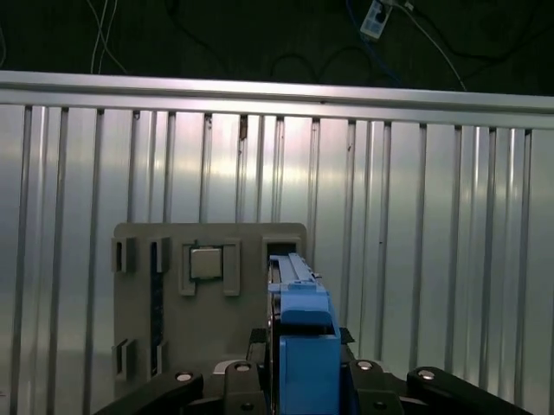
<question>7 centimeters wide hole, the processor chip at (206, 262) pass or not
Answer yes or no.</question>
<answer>yes</answer>
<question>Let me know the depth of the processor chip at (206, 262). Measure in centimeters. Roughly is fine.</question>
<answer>About 36 centimeters.</answer>
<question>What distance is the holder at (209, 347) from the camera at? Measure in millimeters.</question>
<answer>That's 369 millimeters.</answer>
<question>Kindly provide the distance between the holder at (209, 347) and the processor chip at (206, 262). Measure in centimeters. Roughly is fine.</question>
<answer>approx 9 centimeters</answer>
